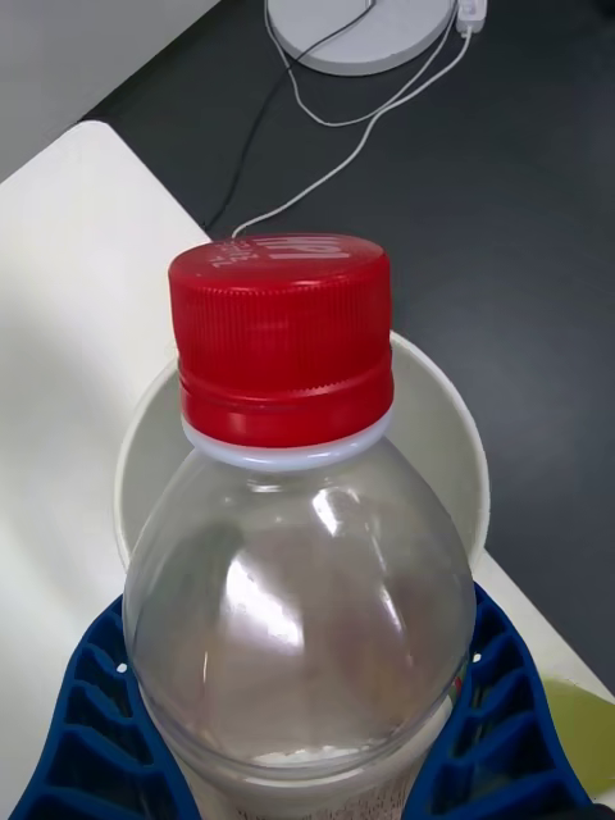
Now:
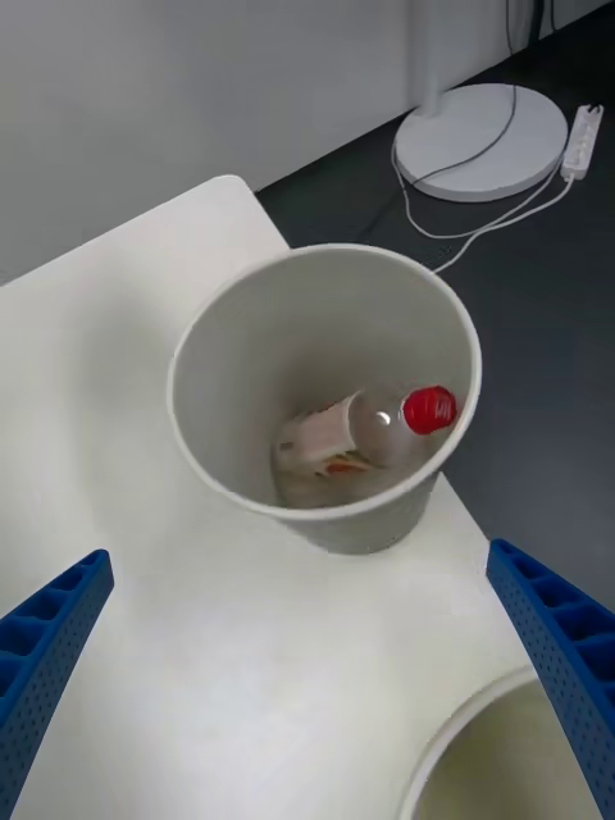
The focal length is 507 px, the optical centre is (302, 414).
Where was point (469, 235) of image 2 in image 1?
[369, 117]
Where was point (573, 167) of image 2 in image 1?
[469, 18]
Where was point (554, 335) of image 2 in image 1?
[471, 224]
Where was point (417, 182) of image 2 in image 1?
[301, 56]
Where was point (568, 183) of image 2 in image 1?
[466, 40]
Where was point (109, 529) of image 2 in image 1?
[74, 600]
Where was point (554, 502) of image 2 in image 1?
[491, 400]
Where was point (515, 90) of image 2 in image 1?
out of view
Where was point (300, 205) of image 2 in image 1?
[172, 101]
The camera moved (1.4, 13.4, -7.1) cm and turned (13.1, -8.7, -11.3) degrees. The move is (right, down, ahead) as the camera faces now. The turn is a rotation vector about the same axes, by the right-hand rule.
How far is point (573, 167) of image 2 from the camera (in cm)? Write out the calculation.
Match in image 1: (469, 18)
Lens distortion: too large to triangulate
Depth: about 160.8 cm
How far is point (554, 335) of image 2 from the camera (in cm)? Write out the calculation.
Match in image 1: (471, 224)
Lens distortion: small
Corrected for the turn = (471, 224) rotated by (-13.1, 8.7, 11.3) degrees = (574, 383)
Disparity in y = 383 - 335 = 48 px
Pixels from centre = 383 - 414 = -31 px
Depth = (focal length * move down - pixels from centre * move ahead) / disparity = (507 * 13.4 - (-31) * (-7.1)) / 48 = (6793.8 - 220.1) / 48 = 6573.7 / 48 = 137.0 cm
